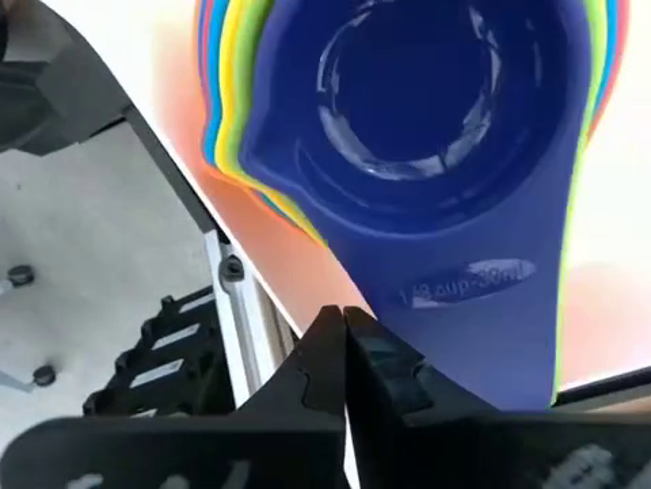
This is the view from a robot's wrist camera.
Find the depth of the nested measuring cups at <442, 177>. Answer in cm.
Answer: 9.4 cm
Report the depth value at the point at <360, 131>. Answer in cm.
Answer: 9.3 cm
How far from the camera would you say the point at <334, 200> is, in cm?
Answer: 9.5 cm
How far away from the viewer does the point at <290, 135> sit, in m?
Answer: 0.089 m
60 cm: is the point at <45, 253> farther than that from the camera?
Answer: yes
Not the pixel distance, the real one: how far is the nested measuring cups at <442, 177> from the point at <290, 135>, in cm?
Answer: 3.3 cm
